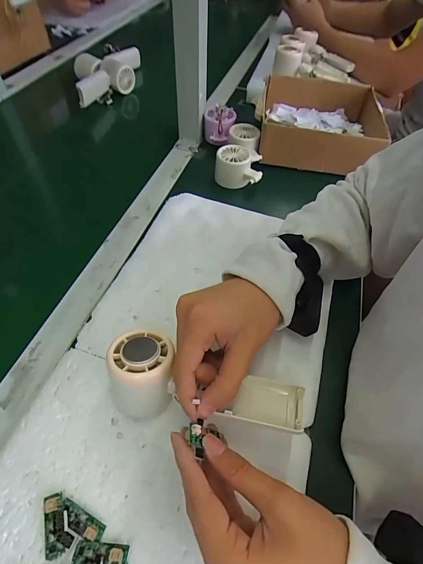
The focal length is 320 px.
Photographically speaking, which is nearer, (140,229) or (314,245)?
(314,245)

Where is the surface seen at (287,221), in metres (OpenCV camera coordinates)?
(0.081, -0.064, 0.336)

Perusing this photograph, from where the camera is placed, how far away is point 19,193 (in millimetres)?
702

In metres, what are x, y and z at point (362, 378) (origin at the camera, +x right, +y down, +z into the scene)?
(0.134, 0.085, 0.283)

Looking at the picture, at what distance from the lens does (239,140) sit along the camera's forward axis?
0.515 metres

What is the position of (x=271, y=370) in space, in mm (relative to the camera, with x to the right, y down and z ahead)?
(61, 89, 322)

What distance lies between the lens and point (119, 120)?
71.6 centimetres

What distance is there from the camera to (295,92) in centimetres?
63.2

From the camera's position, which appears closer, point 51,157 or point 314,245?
point 314,245

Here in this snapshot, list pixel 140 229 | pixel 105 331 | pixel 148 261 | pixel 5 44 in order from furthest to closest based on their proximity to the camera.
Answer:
pixel 5 44
pixel 140 229
pixel 148 261
pixel 105 331

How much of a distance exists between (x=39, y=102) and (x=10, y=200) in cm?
31.7

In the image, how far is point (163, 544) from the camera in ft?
0.786

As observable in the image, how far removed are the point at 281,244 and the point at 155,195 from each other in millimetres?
271

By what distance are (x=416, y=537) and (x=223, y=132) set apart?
560mm

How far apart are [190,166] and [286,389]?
40.9 centimetres

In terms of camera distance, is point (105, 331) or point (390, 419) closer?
point (390, 419)

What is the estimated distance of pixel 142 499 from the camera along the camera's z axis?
25.6 centimetres

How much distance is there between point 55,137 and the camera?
2.943 feet

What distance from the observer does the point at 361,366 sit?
0.293 meters

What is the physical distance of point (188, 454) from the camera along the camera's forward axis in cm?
22.2

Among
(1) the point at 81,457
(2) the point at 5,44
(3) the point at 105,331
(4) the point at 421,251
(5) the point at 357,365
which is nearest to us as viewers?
(4) the point at 421,251

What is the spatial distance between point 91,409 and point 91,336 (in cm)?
7.5

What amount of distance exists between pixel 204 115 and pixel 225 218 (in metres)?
0.232
